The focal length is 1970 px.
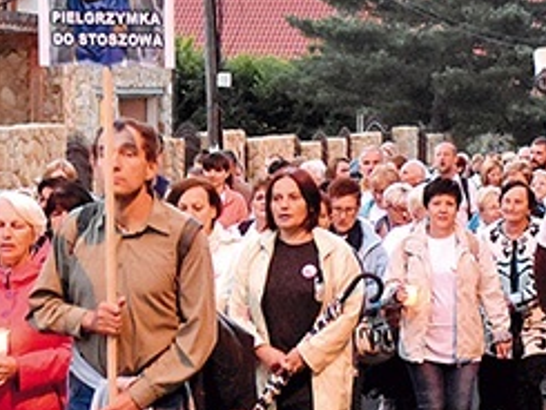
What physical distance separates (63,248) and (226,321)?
77cm

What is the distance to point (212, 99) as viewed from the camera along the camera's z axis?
34483 millimetres

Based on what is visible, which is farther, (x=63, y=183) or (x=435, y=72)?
(x=435, y=72)

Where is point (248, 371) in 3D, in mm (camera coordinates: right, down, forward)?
(-92, 626, 7434)

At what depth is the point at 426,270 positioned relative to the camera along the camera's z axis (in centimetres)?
1154

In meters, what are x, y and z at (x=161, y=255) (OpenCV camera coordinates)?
(-0.40, 0.18, 6.99)

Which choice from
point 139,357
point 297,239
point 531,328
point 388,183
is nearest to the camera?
point 139,357

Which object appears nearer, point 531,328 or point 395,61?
point 531,328

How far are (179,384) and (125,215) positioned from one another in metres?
0.64

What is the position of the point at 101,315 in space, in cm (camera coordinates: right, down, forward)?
(-59, 38, 674)

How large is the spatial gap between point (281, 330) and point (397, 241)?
244cm

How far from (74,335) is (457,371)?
15.8ft

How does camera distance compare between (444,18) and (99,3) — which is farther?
(444,18)

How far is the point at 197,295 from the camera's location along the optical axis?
6.98 meters

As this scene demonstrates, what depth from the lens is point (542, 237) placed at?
10.9 m

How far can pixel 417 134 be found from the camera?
4922 centimetres

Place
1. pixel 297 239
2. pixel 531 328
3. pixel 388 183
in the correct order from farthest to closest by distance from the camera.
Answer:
pixel 388 183
pixel 531 328
pixel 297 239

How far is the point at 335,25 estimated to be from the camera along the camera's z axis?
5814 cm

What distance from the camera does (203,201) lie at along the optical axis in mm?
10639

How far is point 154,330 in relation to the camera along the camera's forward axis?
696 cm

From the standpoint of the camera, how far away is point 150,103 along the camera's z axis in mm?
44547

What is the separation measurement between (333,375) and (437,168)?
7.91 meters

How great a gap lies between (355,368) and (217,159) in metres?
4.18
